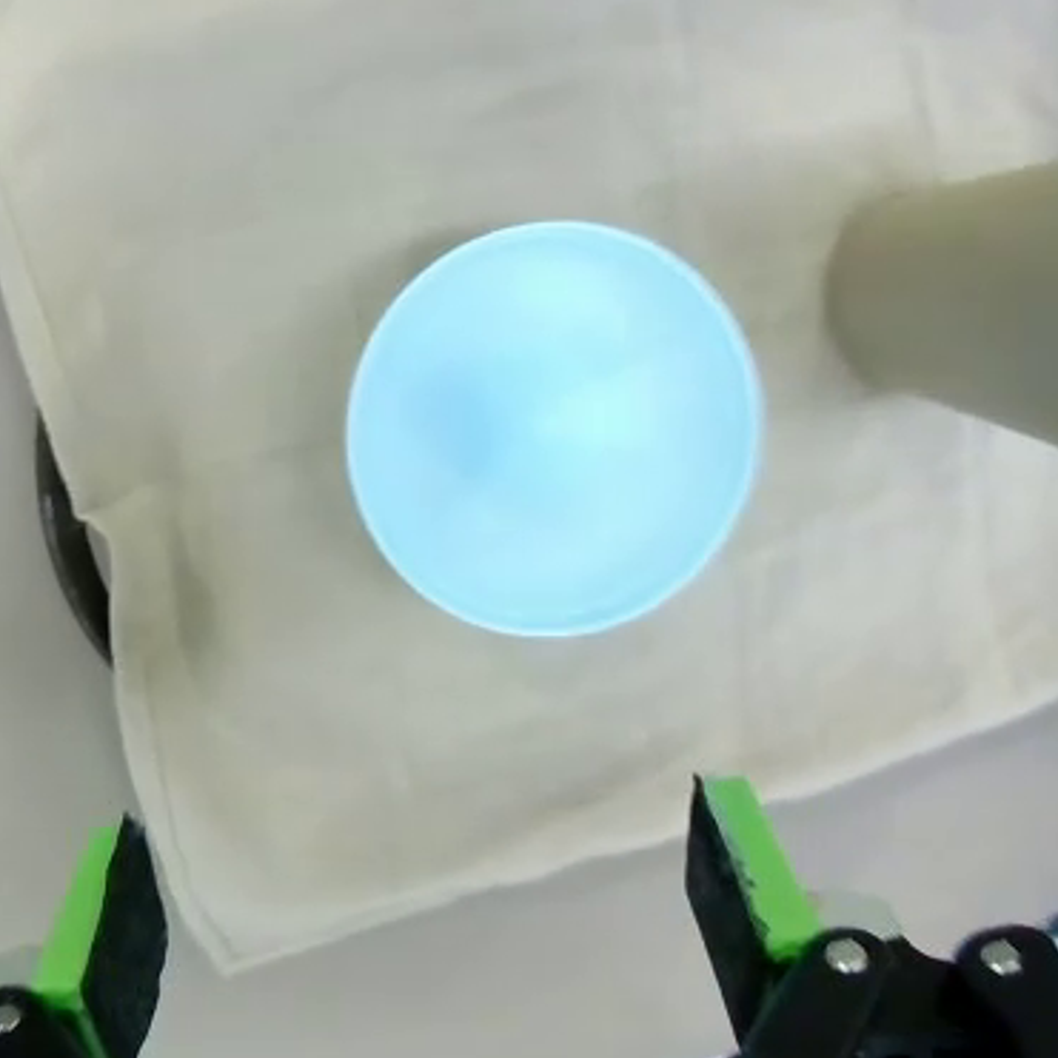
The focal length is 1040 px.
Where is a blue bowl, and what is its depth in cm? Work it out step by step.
Position in the image: (551, 409)
Opposite edges: (553, 223), (553, 634)
Span in the image = 634 − 223 = 411 px
True span ≈ 11.4 cm
Distance from the camera = focal length × true span ÷ span in the image = 1040 × 11.4 ÷ 411 = 28.8 cm
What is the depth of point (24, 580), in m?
0.34
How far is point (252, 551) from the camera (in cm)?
33.3
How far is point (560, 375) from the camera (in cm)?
30.4
